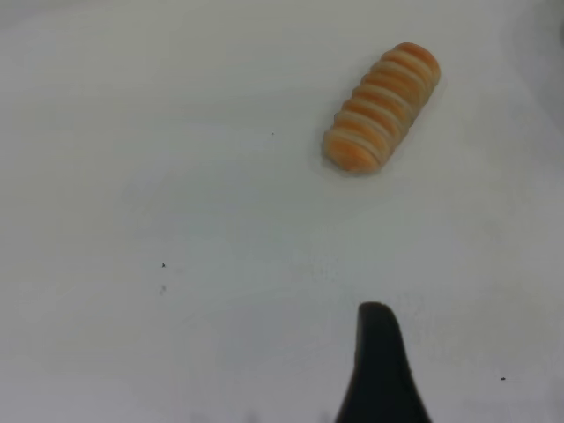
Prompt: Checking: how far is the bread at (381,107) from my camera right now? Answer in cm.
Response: approximately 49.0 cm

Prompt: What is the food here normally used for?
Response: Eating

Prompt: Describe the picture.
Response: A ridged, golden-brown bread roll lies on a pale, lightly marked surface, with a dark, blurry gripper part at the bottom edge.

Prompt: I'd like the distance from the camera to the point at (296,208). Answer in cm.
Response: approximately 49.7 cm

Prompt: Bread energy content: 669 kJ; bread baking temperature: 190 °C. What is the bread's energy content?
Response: The bread's energy content is 669 kJ.

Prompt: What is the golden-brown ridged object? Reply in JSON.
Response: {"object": "bread roll"}

